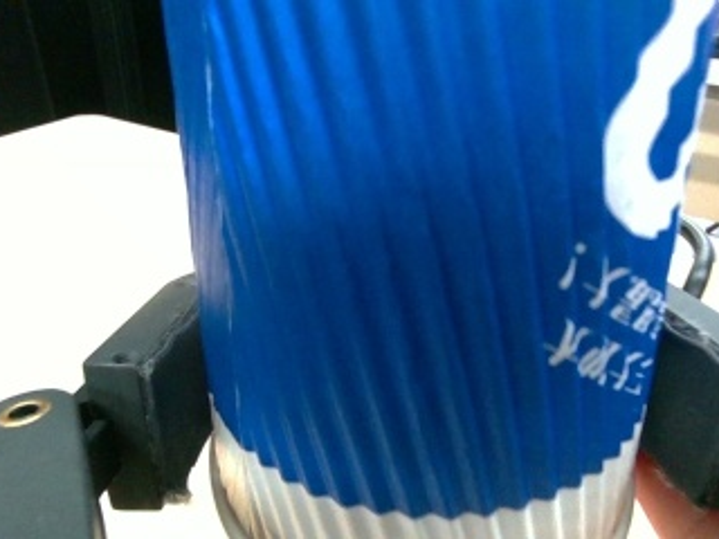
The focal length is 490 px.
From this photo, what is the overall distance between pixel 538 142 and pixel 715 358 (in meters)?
0.045

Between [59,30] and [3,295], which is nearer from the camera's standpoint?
[3,295]

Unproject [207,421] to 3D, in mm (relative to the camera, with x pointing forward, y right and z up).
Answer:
(81, -25, -25)

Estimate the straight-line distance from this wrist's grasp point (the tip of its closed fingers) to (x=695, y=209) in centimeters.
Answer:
159.6

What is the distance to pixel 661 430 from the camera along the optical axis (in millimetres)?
76

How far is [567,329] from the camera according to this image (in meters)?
0.053

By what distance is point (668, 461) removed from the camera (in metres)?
0.075

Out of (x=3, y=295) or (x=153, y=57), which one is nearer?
(x=3, y=295)

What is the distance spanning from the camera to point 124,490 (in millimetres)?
71

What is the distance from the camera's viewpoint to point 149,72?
4.367ft

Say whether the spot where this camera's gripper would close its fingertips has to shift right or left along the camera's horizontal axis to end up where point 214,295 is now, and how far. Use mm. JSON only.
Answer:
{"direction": "left", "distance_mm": 30}

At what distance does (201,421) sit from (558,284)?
0.195 feet

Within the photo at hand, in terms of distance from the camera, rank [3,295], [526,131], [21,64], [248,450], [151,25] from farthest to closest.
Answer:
[151,25], [21,64], [3,295], [248,450], [526,131]

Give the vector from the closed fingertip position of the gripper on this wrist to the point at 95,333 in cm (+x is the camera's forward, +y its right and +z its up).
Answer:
(17.6, -16.6, -3.1)

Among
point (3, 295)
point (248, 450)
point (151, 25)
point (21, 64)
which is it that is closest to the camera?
point (248, 450)

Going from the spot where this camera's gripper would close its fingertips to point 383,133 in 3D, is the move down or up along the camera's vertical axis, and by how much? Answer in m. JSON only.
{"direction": "up", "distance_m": 0.019}

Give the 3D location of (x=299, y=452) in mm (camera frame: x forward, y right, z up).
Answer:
(61, -7, -23)

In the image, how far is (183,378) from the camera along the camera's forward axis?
0.242 feet

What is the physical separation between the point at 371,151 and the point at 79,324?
0.303 metres

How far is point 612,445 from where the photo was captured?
62 millimetres

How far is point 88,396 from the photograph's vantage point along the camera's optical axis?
67 mm

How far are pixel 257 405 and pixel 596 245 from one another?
0.044 meters

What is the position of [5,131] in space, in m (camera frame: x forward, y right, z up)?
(1.138, -0.815, 0.319)

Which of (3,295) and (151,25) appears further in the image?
(151,25)

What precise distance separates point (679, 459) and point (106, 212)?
1.415 feet

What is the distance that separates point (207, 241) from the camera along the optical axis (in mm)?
58
